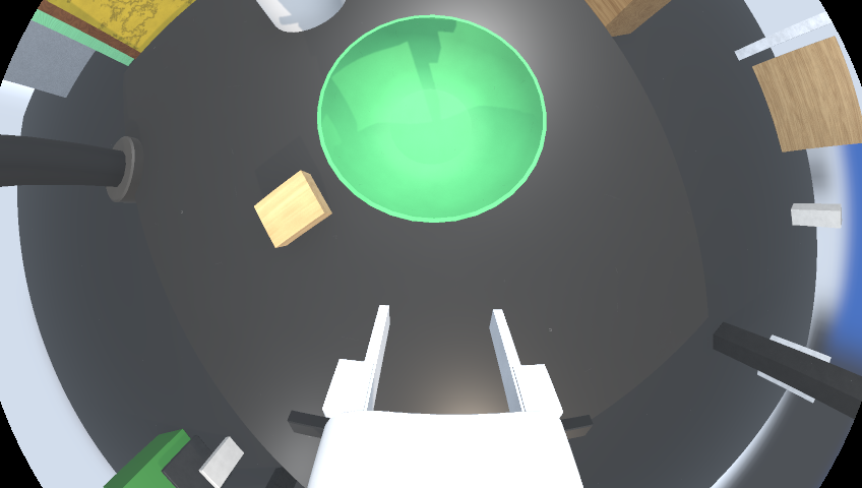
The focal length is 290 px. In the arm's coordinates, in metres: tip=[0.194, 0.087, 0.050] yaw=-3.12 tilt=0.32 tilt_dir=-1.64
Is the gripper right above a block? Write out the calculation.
Block: at (292, 208)
Where the gripper would land: (433, 282)
Offset right in the image ≈ -0.122 m
Offset up in the image ≈ 0.061 m
Image right, in the arm's axes = (cos(yaw), sin(yaw)) = (cos(-3.12), sin(-3.12)) = (-1.000, -0.022)
Image up, in the arm's axes = (-sin(yaw), cos(yaw)) = (0.022, -1.000)
Move = offset right × image right + offset up × image up = -0.122 × (-1.000, -0.022) + 0.061 × (0.022, -1.000) = (0.123, -0.058) m
New position = tip + move = (0.194, 0.087) + (0.123, -0.058) = (0.317, 0.029) m
Distance to move = √(0.123² + (-0.058)²) = 0.136 m
Lined up (within 0.02 m)? 0.136 ≥ 0.02, so no
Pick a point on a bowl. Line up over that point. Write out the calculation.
Bowl: at (431, 119)
Where the gripper would land: (433, 282)
Offset right in the image ≈ -0.009 m
Offset up in the image ≈ 0.144 m
Image right, in the arm's axes = (cos(yaw), sin(yaw)) = (cos(-3.12), sin(-3.12)) = (-1.000, -0.022)
Image up, in the arm's axes = (-sin(yaw), cos(yaw)) = (0.022, -1.000)
Move = offset right × image right + offset up × image up = -0.009 × (-1.000, -0.022) + 0.144 × (0.022, -1.000) = (0.012, -0.144) m
New position = tip + move = (0.194, 0.087) + (0.012, -0.144) = (0.206, -0.057) m
Distance to move = √(0.012² + (-0.144)²) = 0.144 m
Lined up already (within 0.02 m)? 0.144 ≥ 0.02, so no
